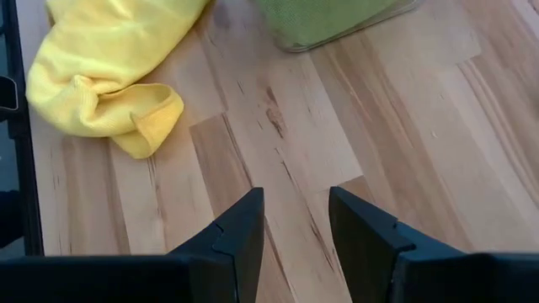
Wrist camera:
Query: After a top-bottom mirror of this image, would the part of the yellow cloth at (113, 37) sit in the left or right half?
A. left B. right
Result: A
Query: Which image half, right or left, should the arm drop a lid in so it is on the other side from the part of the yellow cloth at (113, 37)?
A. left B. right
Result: B
